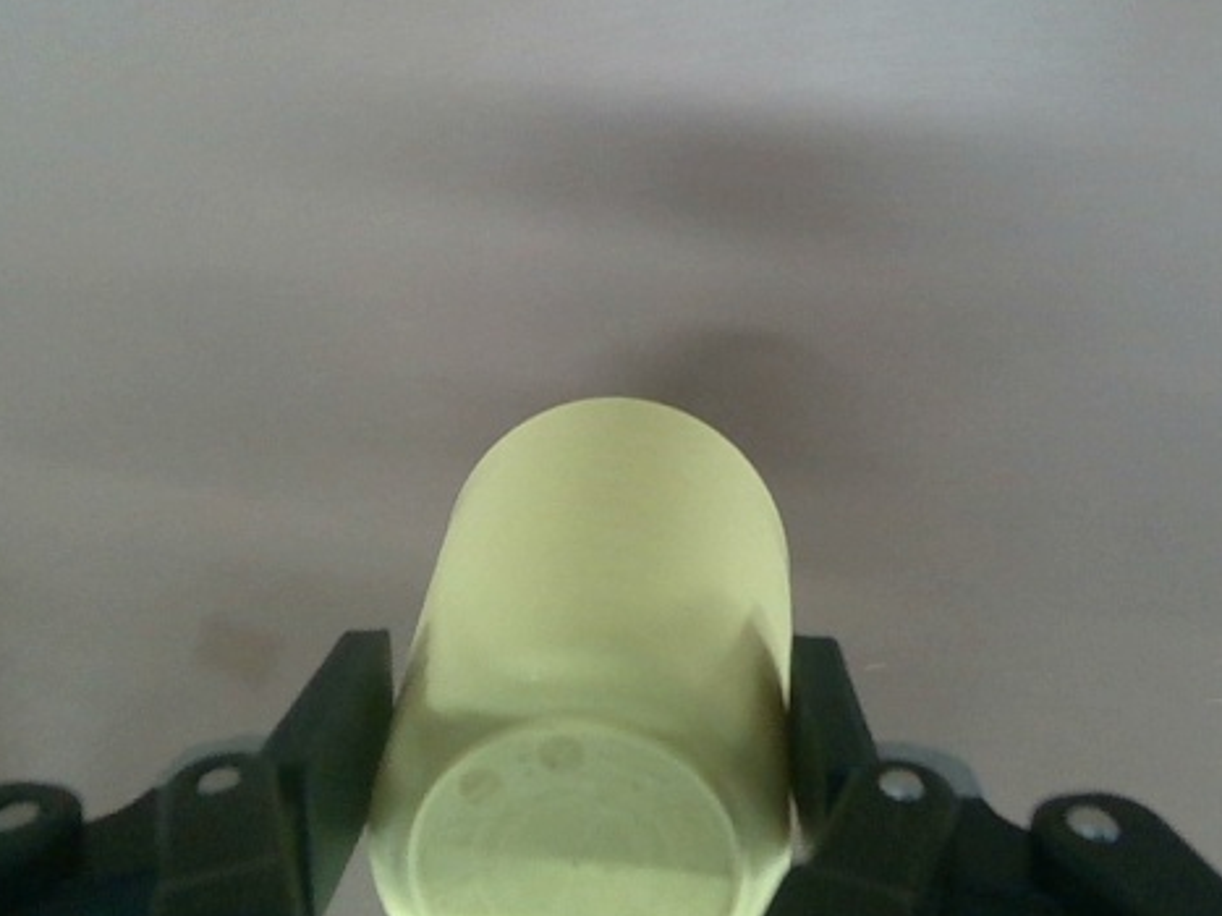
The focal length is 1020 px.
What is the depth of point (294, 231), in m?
0.341
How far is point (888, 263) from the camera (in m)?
0.319
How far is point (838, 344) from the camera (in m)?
0.327
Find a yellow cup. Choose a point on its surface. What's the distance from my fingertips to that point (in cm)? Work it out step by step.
Where the fingertips would meet: at (596, 684), depth: about 16.4 cm
Yellow cup: at (584, 781), depth: about 12.2 cm
Forward = object depth - fingertip depth = 12.2 - 16.4 = -4.2 cm
Right of the fingertips: about 0.1 cm
Down from the fingertips: about -0.3 cm
Distance = sqrt(forward^2 + right^2 + down^2) = sqrt((-4.2)^2 + 0.1^2 + (-0.3)^2) = 4.2 cm
